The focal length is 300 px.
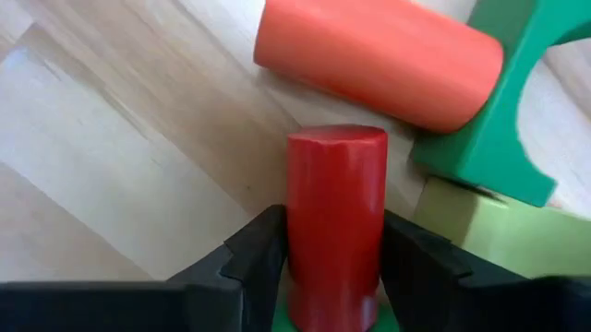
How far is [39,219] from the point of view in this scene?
104 mm

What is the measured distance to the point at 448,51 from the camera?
76 millimetres

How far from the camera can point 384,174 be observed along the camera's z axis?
8.6 cm

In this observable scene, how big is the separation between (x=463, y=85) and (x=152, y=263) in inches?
4.61

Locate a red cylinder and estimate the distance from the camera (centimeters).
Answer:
[334, 212], 8.1 centimeters

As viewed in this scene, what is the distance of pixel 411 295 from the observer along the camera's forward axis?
75 mm

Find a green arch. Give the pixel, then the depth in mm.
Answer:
(514, 100), 79 mm

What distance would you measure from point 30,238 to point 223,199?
70mm

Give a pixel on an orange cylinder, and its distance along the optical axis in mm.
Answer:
[379,59], 74 mm

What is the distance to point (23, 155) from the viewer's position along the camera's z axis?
9.9 cm

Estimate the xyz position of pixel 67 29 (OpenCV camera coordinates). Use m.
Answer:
(-0.072, -0.043, 0.092)

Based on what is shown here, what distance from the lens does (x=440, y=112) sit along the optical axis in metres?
0.081

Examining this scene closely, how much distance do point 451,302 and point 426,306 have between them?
0.012 meters

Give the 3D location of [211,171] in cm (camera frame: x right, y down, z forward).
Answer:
(-3.1, 0.2, 10.5)

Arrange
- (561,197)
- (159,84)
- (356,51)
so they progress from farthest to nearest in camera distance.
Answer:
(561,197) > (159,84) > (356,51)

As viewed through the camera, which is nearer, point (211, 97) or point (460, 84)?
point (460, 84)

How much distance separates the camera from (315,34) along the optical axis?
7.3 cm

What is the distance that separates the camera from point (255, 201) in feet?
0.356

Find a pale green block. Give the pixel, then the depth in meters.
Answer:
[503,234], 0.087 meters

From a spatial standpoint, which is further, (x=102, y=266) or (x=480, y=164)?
(x=102, y=266)
